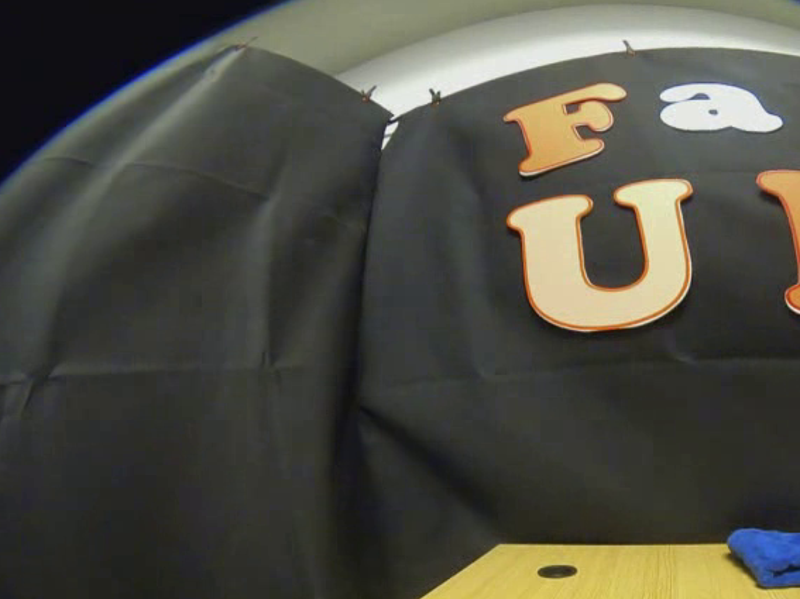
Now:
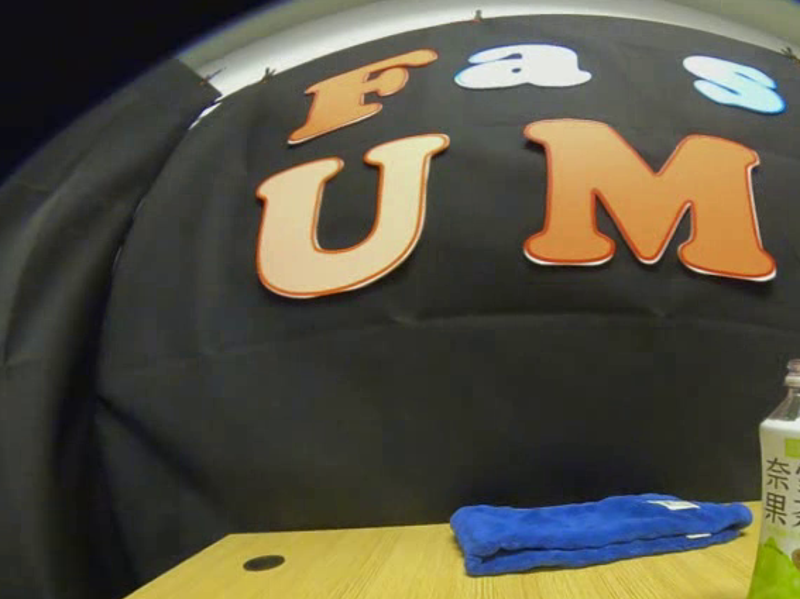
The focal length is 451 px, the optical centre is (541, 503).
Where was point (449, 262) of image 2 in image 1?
[718, 307]
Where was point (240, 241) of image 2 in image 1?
[501, 270]
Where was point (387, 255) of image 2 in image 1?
[663, 298]
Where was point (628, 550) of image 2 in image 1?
out of view
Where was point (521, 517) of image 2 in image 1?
[790, 540]
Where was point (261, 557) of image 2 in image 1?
[551, 566]
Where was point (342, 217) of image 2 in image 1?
[608, 256]
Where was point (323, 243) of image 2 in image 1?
[595, 280]
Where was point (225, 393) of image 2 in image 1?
[507, 415]
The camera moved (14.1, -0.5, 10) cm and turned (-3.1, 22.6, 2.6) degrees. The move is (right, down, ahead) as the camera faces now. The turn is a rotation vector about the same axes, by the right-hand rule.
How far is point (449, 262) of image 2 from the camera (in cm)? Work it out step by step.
Same point in image 1: (718, 307)
Lens distortion: too large to triangulate
Estimated depth ≈ 52.9 cm
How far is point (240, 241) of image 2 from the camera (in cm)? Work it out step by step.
Same point in image 1: (501, 270)
Lens distortion: too large to triangulate
Estimated depth ≈ 47.4 cm
